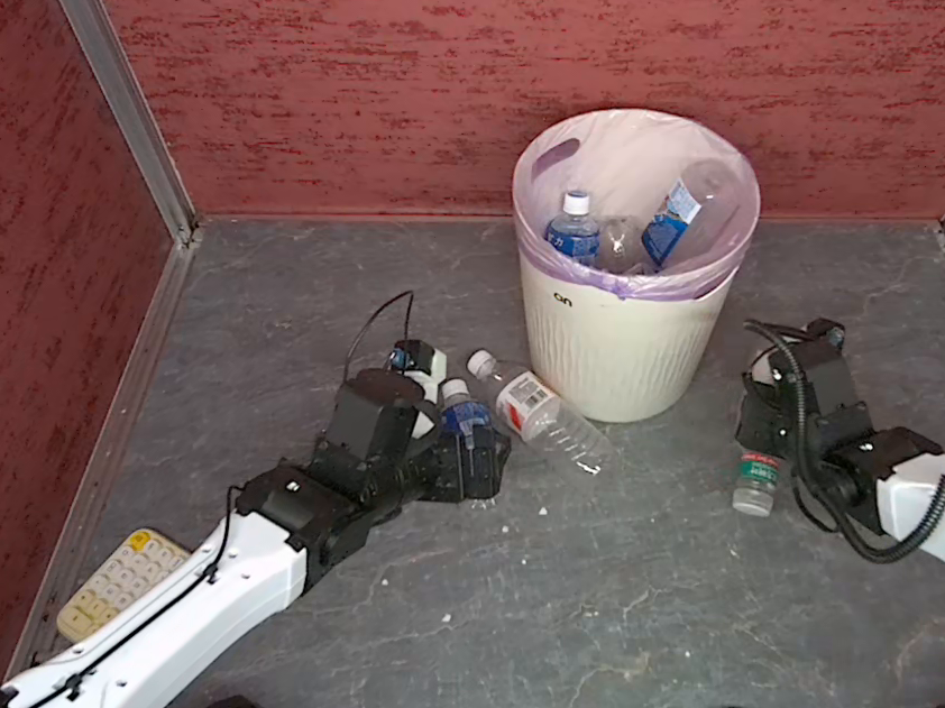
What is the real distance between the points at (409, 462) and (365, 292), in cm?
49.8
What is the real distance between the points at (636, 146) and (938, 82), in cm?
44.5
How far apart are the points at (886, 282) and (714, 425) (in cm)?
36.9
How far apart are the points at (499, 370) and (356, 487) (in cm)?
41.9
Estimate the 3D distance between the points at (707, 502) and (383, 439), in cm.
47.2
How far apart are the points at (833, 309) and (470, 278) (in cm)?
51.6
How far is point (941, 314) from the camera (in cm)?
114.2
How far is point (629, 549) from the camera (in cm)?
91.9
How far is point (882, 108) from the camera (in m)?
1.11
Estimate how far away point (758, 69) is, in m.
1.05
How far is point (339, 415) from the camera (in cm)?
63.2
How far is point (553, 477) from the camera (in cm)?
96.8
